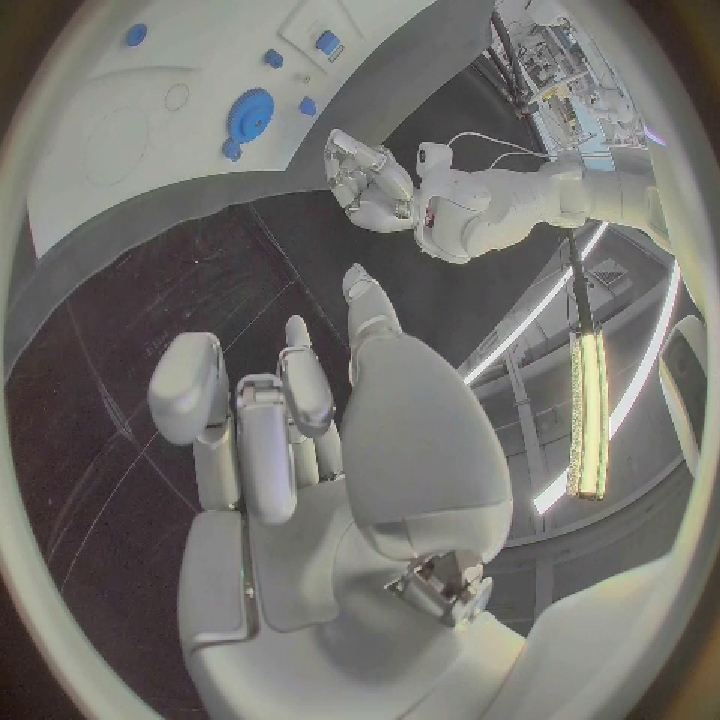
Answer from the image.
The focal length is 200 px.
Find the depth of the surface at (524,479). 5.7 feet
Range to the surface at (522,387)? 6.4 feet
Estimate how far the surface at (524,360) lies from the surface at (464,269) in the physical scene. 8.7 feet
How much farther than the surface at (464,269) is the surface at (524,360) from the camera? 5.2 feet
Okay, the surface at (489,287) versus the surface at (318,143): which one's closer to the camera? the surface at (318,143)
